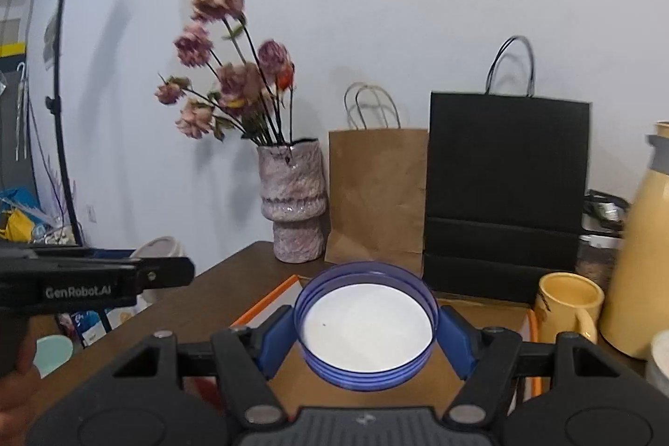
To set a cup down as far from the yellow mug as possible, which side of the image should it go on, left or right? left
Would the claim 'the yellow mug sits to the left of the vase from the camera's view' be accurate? no
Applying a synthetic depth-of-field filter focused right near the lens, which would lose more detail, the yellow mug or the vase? the vase
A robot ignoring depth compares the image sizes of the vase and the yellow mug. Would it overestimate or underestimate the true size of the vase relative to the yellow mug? underestimate
